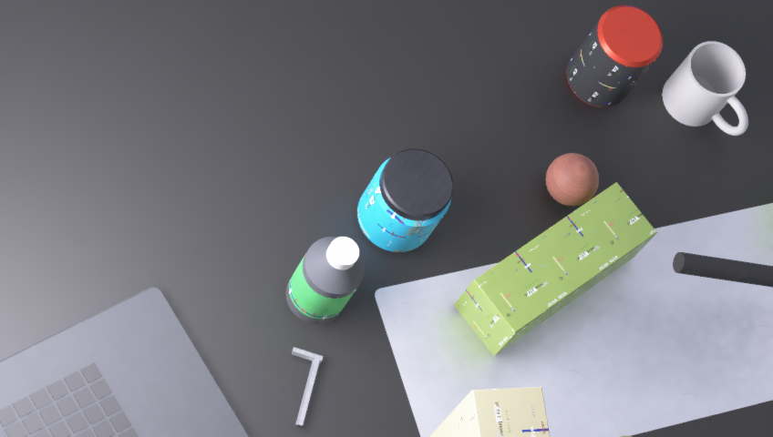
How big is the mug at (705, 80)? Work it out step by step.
Physical span ~ 9.1 cm
Endpoints: (705, 42), (705, 123)
Apparent span = 123 - 42 = 81 px
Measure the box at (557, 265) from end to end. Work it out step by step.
Physical span ~ 21.5 cm
Endpoints: (471, 326), (637, 209)
Apparent span = sqrt((637 - 471)**2 + (326 - 209)**2) = 203 px
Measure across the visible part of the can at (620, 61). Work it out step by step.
Physical span ~ 7.1 cm
Endpoints: (588, 35), (640, 77)
Apparent span = sqrt((640 - 588)**2 + (77 - 35)**2) = 67 px
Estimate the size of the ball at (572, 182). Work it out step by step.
Physical span ~ 5.5 cm
Endpoints: (572, 153), (572, 205)
Apparent span = 205 - 153 = 52 px
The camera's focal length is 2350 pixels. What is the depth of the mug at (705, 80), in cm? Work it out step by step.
Depth = focal length * physical span / apparent span = 2350 * 9.1 / 81 = 264.0 cm
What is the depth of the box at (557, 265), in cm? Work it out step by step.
Depth = focal length * physical span / apparent span = 2350 * 21.5 / 203 = 248.9 cm
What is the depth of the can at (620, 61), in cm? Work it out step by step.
Depth = focal length * physical span / apparent span = 2350 * 7.1 / 67 = 249.0 cm
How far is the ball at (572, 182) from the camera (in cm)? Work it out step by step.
Depth = focal length * physical span / apparent span = 2350 * 5.5 / 52 = 248.6 cm
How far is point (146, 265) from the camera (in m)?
2.38
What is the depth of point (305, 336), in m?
2.40
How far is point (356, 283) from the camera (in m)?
2.33
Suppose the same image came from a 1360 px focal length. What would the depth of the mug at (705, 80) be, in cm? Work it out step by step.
Depth = focal length * physical span / apparent span = 1360 * 9.1 / 81 = 152.8 cm
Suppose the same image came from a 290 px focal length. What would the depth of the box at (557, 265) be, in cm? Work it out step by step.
Depth = focal length * physical span / apparent span = 290 * 21.5 / 203 = 30.7 cm
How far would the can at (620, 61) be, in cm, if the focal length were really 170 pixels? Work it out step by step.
Depth = focal length * physical span / apparent span = 170 * 7.1 / 67 = 18.0 cm
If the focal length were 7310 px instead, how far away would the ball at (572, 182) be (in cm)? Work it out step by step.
Depth = focal length * physical span / apparent span = 7310 * 5.5 / 52 = 773.2 cm
